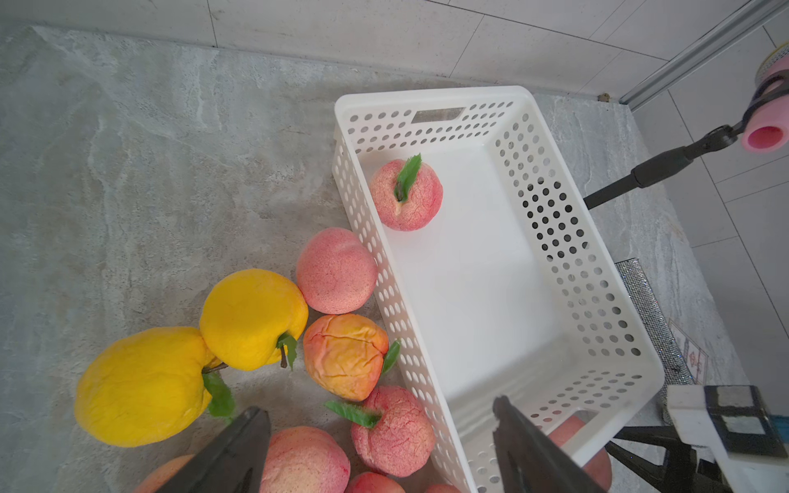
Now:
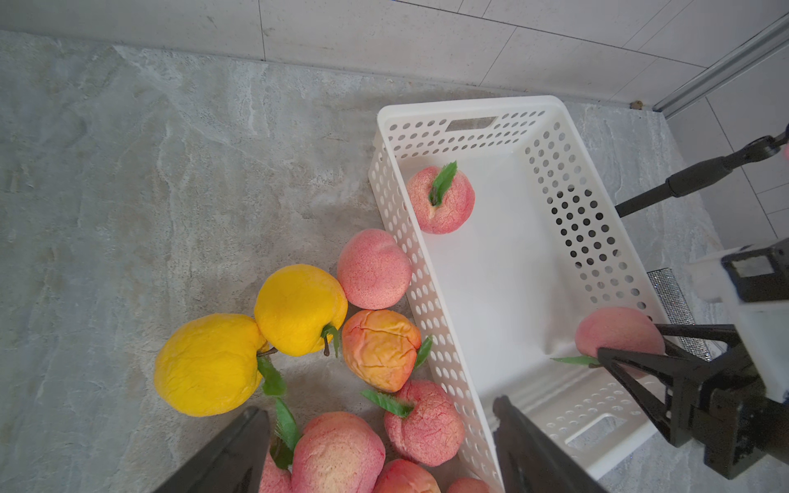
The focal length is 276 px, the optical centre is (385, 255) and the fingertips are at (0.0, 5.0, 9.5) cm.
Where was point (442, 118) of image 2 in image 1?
[406, 109]
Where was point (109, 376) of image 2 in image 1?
[30, 405]
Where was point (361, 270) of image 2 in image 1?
[319, 273]
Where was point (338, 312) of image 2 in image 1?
[296, 320]
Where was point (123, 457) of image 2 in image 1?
out of view
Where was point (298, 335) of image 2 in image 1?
[248, 349]
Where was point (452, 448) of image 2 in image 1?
[422, 457]
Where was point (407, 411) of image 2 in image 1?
[374, 420]
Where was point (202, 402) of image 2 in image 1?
[134, 431]
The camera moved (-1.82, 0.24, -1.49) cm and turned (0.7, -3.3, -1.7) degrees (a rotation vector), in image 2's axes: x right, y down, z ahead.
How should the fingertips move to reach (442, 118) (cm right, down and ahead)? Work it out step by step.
Same point in image 1: (406, 109)
Lens distortion: small
Corrected for the turn = (406, 109) rotated by (-0.7, 3.3, 1.7) degrees = (426, 113)
Parallax in x = 426 - 442 = -16 px
Pixels from centre = 426 - 385 = 41 px
Depth = (focal length * move right - pixels from centre * move ahead) / parallax = (276 * (-1.82) - 41 * (-1.49)) / (-16) = (-502.32 - (-61.09)) / (-16) = -441.23 / (-16) = 27.6 cm
Right of the camera ≈ 5.7 cm
Down from the camera ≈ -12.8 cm
Offset = (right, down, depth) - fingertips = (5.7, -12.8, 27.6) - (0.0, 5.0, 9.5) = (5.7, -17.8, 18.1) cm
Between the fingers? no
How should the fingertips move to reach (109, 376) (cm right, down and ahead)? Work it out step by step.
Same point in image 1: (30, 405)
Lens distortion: small
Corrected for the turn = (30, 405) rotated by (-0.7, 3.3, 1.7) degrees = (63, 389)
Parallax in x = 63 - 109 = -46 px
Pixels from centre = 63 - 385 = -322 px
Depth = (focal length * move right - pixels from centre * move ahead) / parallax = (276 * (-1.82) - (-322) * (-1.49)) / (-46) = (-502.32 - 479.78) / (-46) = -982.1 / (-46) = 21.4 cm
Right of the camera ≈ -21.5 cm
Down from the camera ≈ 8.8 cm
Offset = (right, down, depth) - fingertips = (-21.5, 8.8, 21.4) - (0.0, 5.0, 9.5) = (-21.5, 3.8, 11.9) cm
Between the fingers? no
